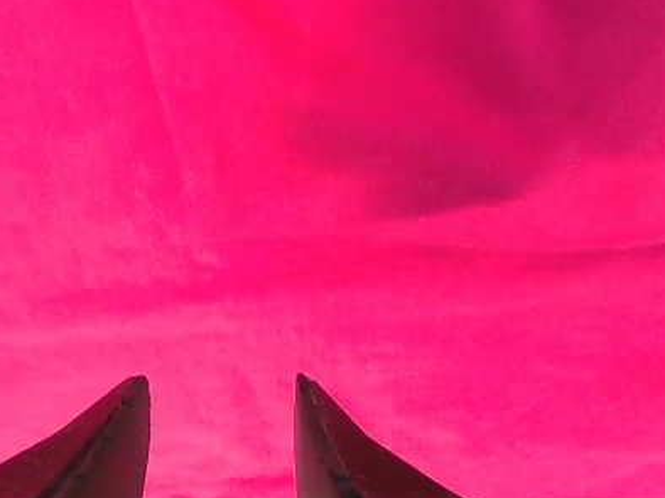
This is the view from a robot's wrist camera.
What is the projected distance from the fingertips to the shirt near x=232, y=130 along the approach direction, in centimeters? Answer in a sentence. Depth-wise, along the approach, the shirt near x=232, y=130 lies in front of the fingers by 5.9 cm.
